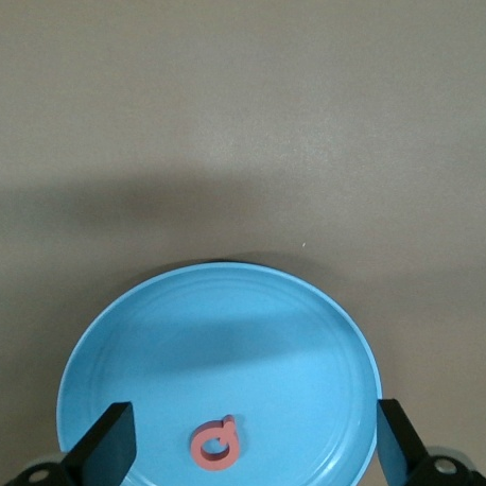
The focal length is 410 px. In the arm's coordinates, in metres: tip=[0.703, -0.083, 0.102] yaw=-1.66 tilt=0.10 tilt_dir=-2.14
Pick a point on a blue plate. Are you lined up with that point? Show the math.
Blue plate: at (209, 342)
Going straight down, the gripper lands at: (250, 325)
Offset right in the image ≈ -0.026 m
Offset up in the image ≈ -0.010 m
Image right, in the arm's axes = (cos(yaw), sin(yaw)) = (cos(-1.66), sin(-1.66)) = (-0.089, -0.996)
Image up, in the arm's axes = (-sin(yaw), cos(yaw)) = (0.996, -0.089)
Move = offset right × image right + offset up × image up = -0.026 × (-0.089, -0.996) + (-0.010) × (0.996, -0.089) = (-0.008, 0.027) m
Goal = tip + move = (0.703, -0.083) + (-0.008, 0.027) = (0.695, -0.056) m
Distance to move = √((-0.008)² + 0.027²) = 0.028 m
Lined up (within 0.02 m)? 0.028 ≥ 0.02, so no
